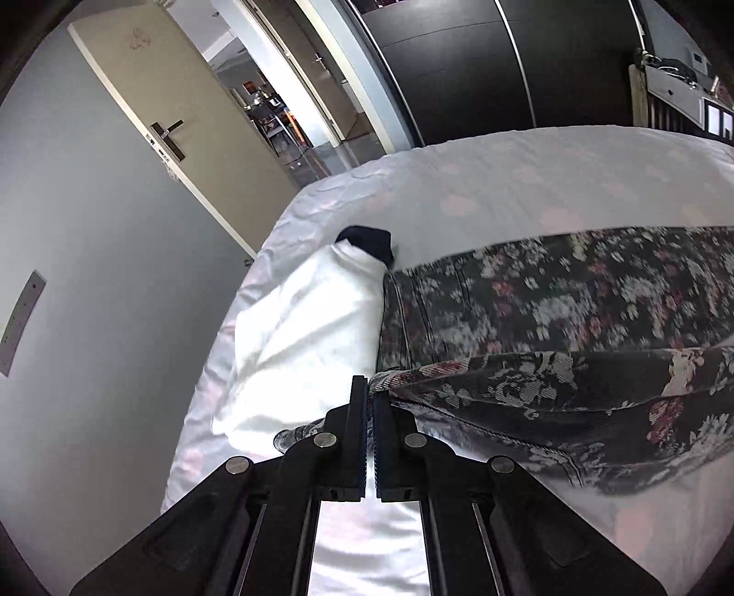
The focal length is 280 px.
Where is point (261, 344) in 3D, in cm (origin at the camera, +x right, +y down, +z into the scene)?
(-15.9, 5.2, 40.2)

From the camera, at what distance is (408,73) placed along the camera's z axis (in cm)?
106.5

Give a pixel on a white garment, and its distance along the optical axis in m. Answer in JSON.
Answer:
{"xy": [303, 330], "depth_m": 0.371}

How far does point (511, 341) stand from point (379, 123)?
1460 mm

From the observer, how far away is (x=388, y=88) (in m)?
1.145

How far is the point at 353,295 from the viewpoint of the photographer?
14.01 inches

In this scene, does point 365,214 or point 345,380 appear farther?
point 365,214

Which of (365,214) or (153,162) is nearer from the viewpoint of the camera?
(365,214)

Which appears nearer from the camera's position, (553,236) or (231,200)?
(553,236)

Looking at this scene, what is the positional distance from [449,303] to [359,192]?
1.404ft

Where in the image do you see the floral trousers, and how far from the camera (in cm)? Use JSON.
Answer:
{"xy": [574, 298], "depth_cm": 27.1}

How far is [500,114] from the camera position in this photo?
116.2 centimetres

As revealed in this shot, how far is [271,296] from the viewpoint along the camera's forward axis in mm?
443

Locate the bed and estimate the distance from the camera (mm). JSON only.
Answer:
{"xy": [505, 184], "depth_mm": 444}

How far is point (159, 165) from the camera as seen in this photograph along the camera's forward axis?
796 mm

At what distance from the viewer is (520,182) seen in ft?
1.410

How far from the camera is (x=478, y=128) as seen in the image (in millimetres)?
1257

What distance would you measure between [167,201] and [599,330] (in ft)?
4.194

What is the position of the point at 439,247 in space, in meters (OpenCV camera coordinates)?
(0.110, -0.095, 0.417)

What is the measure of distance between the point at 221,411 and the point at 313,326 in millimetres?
193
